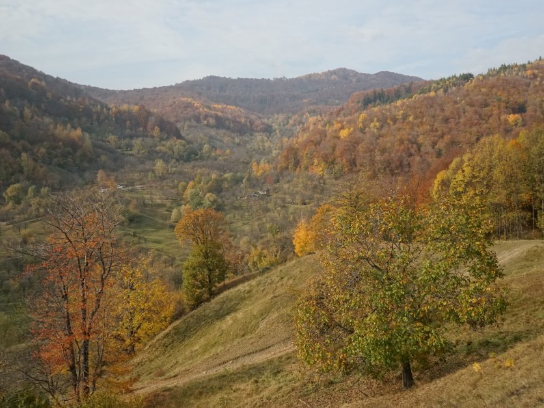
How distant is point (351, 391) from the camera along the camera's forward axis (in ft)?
56.6

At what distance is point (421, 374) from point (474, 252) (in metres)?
6.90

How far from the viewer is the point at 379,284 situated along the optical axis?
43.2 ft

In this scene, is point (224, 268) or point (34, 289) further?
point (34, 289)

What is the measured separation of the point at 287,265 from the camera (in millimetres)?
47352

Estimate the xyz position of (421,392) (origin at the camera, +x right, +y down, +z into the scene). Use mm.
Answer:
(5953, 7465, 13313)

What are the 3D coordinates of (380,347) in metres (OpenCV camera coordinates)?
(3.99, 5.26, 12.32)

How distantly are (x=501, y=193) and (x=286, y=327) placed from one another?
36801mm

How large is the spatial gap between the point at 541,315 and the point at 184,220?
48.9 meters

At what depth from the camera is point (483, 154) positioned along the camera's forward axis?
2132 inches

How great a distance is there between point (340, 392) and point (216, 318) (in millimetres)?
27070

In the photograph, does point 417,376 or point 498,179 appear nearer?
point 417,376

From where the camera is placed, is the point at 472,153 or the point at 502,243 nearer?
the point at 502,243

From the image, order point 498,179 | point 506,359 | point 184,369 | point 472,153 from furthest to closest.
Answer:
1. point 472,153
2. point 498,179
3. point 184,369
4. point 506,359

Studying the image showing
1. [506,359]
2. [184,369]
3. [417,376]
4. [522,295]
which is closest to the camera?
[506,359]

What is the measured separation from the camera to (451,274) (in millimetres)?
13070

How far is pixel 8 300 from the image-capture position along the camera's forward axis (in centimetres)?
7599

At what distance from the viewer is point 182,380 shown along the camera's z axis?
28.5 metres

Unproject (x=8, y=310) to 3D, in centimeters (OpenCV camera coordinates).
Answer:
(-5356, 2160, 7105)

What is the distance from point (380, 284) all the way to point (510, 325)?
30.1 ft

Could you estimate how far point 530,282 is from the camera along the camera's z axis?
21.1 meters

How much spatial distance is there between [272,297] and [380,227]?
27634 millimetres

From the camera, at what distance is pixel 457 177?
4575 cm
